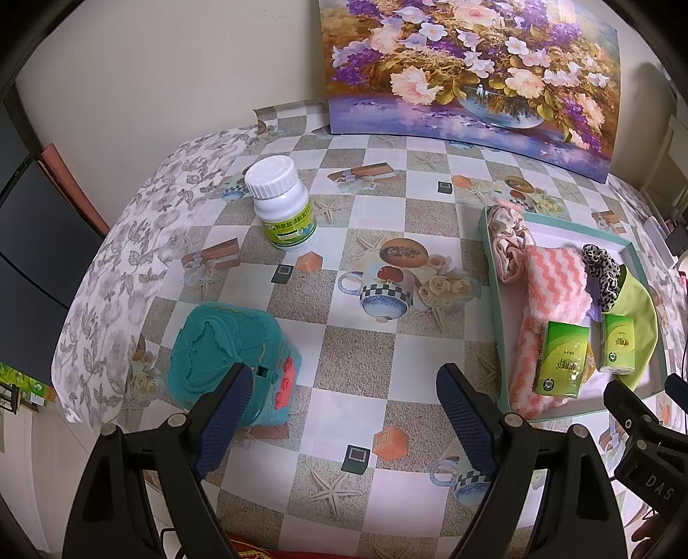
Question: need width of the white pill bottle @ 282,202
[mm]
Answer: 56 millimetres

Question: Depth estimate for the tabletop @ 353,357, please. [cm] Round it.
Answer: 23 centimetres

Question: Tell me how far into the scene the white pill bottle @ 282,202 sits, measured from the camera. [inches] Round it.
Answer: 9 inches

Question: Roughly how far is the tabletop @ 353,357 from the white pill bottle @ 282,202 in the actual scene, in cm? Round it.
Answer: 16 centimetres

